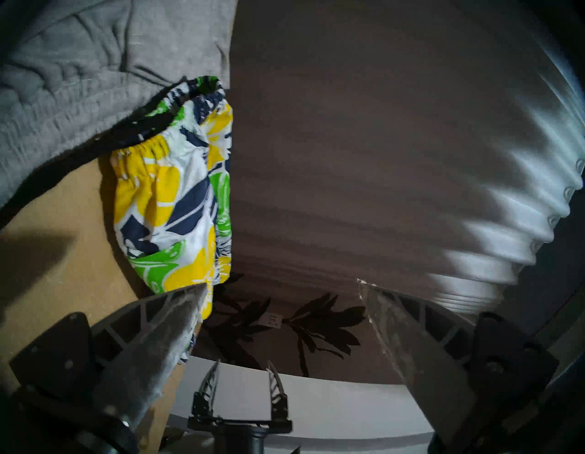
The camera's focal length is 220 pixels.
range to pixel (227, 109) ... 9.2 inches.
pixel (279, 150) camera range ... 36.2 inches.
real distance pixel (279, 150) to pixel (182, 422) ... 41.8 inches.
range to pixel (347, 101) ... 31.4 inches.
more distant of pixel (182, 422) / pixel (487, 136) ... Pixel (487, 136).
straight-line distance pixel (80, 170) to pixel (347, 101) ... 34.4 inches.
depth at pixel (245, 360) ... 43.7 inches.
